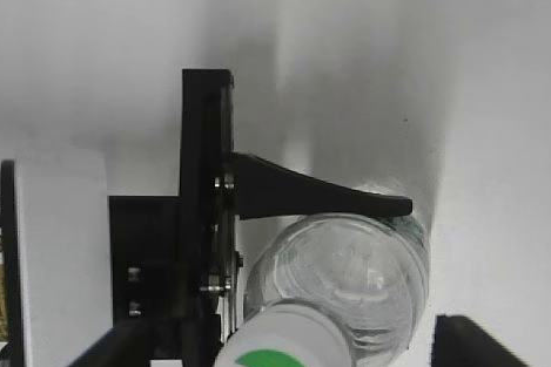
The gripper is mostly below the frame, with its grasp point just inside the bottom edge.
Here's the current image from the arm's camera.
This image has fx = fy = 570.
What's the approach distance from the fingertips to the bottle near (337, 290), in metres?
About 0.070 m along the axis.

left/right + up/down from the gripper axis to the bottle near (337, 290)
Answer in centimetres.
Go 1.7 cm to the right and 2.3 cm down.

